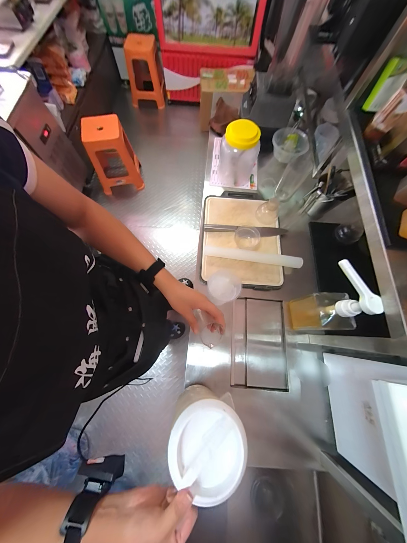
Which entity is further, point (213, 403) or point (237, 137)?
point (237, 137)

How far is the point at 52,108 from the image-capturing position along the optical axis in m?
1.225

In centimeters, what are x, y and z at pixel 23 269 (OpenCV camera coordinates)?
(-17.5, -0.2, 17.3)

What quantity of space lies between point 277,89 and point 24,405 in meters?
1.131

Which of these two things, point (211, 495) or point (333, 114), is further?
point (333, 114)

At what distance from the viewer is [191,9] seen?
4.393ft

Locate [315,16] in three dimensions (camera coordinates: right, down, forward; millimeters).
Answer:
(364, -829, 578)

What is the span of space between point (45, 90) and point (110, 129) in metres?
0.575

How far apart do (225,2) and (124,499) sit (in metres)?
2.513

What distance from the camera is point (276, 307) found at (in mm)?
789

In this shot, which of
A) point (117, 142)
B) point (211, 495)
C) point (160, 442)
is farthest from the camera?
point (117, 142)

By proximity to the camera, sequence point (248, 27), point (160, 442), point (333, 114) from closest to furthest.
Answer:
point (333, 114), point (160, 442), point (248, 27)

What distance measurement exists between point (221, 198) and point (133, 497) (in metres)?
0.823

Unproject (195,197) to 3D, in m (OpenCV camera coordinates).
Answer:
(-0.074, -0.705, 1.696)

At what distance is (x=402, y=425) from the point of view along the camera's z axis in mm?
259

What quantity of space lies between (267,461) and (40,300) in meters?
0.693

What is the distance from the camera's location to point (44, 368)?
0.601 feet

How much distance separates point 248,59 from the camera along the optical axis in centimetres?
166.3

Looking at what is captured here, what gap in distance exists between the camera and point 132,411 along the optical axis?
45.29 inches

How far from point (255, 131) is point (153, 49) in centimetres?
202.9

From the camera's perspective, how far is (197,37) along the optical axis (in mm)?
1458

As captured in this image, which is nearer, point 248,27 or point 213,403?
point 213,403

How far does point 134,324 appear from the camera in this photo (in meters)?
0.401
